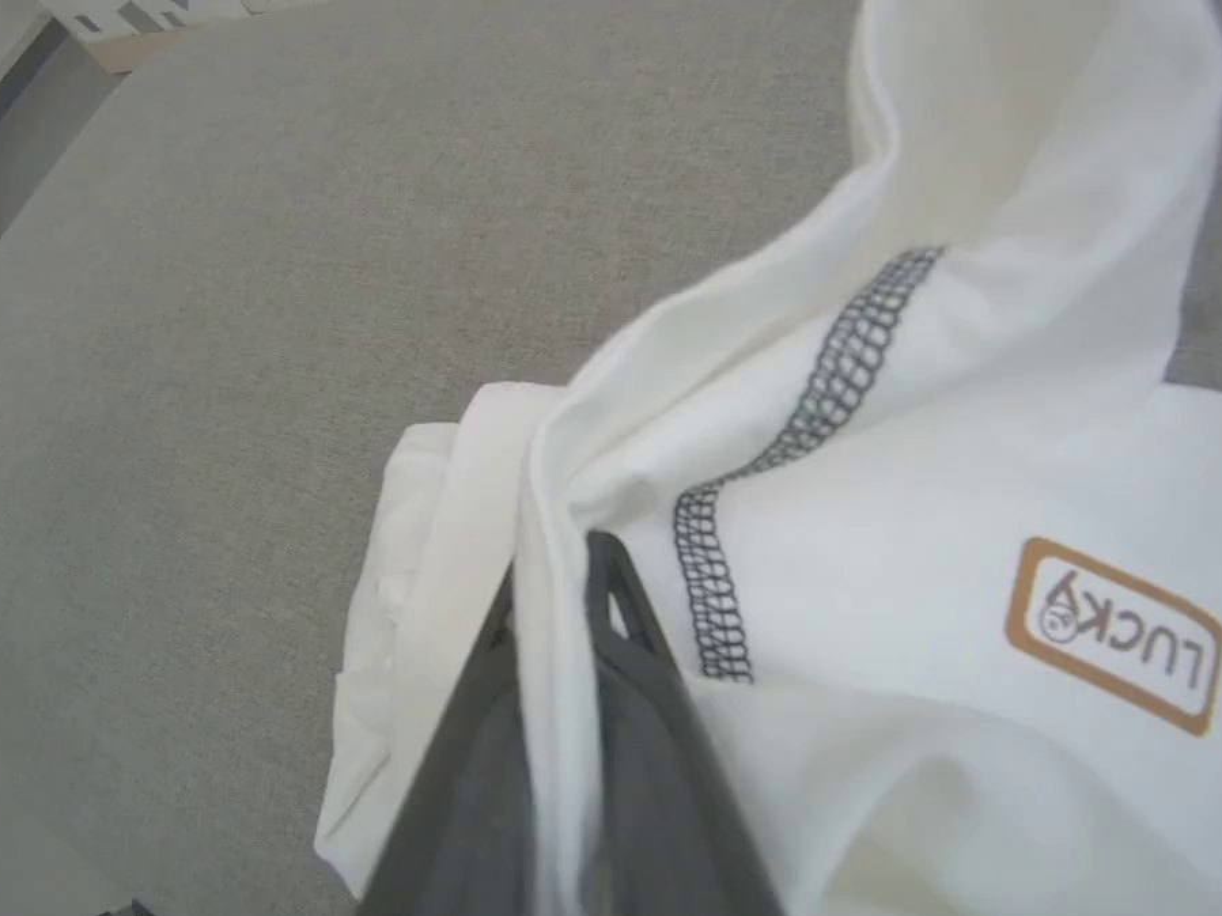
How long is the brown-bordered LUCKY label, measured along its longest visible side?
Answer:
4.3cm
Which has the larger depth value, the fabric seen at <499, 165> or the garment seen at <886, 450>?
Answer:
The fabric
